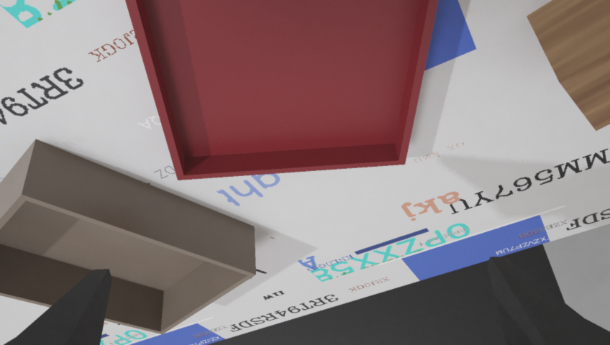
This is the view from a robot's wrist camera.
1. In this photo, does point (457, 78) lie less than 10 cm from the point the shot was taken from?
No
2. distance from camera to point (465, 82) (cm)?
From the viewpoint of this photo, point (465, 82) is 25.0 cm away.
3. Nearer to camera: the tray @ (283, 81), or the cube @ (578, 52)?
Looking at the tray @ (283, 81) and the cube @ (578, 52), what sits nearer the lens is the cube.
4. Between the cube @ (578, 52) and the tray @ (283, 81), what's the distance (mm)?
The cube @ (578, 52) and the tray @ (283, 81) are 107 mm apart.
